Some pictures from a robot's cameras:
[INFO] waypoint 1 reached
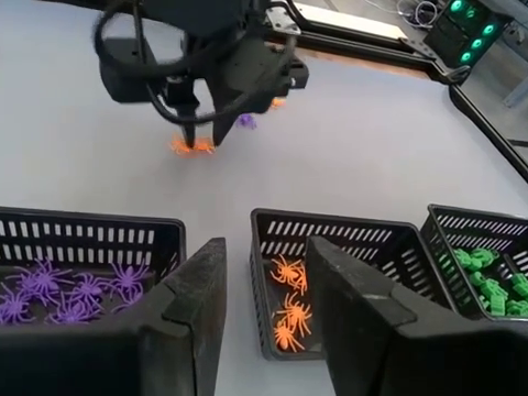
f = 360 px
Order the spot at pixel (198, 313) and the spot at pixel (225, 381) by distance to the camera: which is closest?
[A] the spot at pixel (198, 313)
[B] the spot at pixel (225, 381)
A
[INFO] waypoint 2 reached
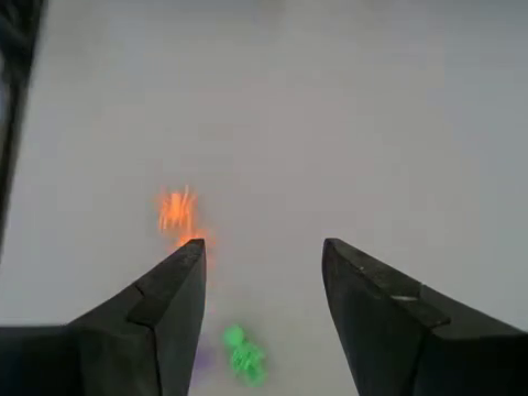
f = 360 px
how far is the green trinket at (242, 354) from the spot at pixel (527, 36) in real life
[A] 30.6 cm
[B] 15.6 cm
A
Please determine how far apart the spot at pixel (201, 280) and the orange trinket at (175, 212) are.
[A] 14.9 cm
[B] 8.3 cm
A
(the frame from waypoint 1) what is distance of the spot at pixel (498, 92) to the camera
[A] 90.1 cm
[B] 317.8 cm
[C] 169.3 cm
B
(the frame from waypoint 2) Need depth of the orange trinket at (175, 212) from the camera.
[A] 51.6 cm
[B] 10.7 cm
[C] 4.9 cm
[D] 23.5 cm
D
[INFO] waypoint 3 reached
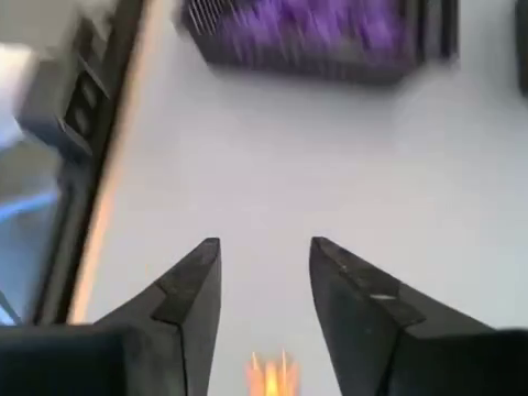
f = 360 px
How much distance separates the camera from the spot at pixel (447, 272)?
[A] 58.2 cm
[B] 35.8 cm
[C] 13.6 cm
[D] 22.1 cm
D
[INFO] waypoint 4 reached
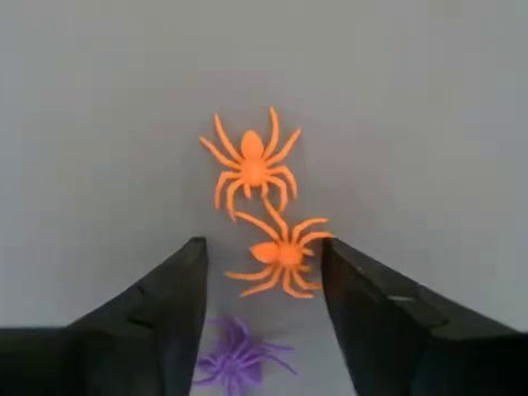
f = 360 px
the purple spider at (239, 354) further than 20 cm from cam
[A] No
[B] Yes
A
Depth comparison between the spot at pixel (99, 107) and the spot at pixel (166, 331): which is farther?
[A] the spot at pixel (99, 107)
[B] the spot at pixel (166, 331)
A
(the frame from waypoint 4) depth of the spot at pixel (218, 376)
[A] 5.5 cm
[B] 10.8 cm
B
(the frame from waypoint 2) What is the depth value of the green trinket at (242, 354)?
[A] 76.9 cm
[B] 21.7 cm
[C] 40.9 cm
B
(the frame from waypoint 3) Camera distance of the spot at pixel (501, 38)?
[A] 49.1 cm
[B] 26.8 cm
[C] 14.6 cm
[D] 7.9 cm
B
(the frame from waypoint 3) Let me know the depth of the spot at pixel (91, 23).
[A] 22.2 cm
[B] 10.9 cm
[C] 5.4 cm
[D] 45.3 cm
A
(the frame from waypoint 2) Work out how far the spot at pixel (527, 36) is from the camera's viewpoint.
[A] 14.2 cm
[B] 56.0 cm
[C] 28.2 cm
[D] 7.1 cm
C
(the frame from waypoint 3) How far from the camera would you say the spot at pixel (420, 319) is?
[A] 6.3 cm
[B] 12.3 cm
A
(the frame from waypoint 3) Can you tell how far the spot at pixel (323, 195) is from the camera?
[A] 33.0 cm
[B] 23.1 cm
B
